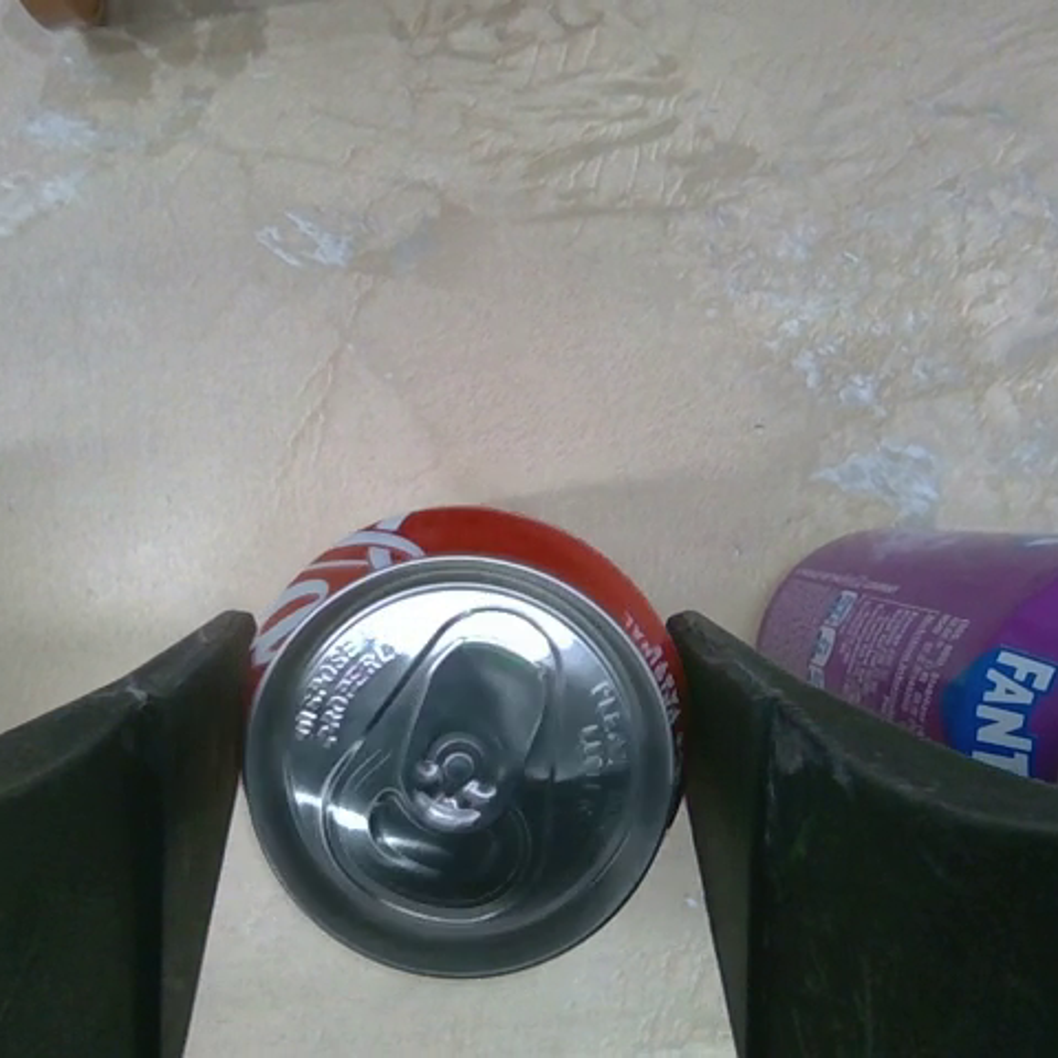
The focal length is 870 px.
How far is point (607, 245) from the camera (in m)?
0.22
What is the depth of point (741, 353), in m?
0.22
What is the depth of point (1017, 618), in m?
0.12
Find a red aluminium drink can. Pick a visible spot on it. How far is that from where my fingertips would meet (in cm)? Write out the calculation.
Where the fingertips would meet: pixel (462, 632), depth ≈ 15.0 cm
Red aluminium drink can: pixel (461, 754), depth ≈ 10.9 cm
Forward = object depth − fingertip depth = 10.9 − 15.0 = -4.1 cm
Right of the fingertips ≈ 0.0 cm
Down from the fingertips ≈ 1.1 cm
Total distance = √(forward² + right² + down²) = √((-4.1)² + 0.0² + 1.1²) = 4.2 cm
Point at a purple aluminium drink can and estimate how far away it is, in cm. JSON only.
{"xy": [1010, 649], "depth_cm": 12.1}
